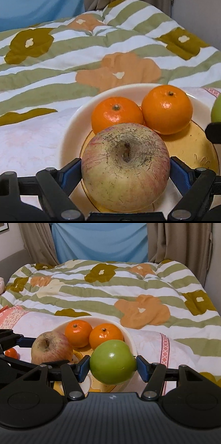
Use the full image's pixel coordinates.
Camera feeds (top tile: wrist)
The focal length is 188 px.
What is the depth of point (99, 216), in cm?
6.1
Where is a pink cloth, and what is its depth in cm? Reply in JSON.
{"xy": [4, 145], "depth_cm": 22.1}
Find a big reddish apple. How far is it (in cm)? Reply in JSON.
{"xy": [126, 167], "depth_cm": 12.3}
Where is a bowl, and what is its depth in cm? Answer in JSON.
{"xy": [69, 135], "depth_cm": 20.0}
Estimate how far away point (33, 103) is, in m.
0.530
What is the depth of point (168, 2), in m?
1.139
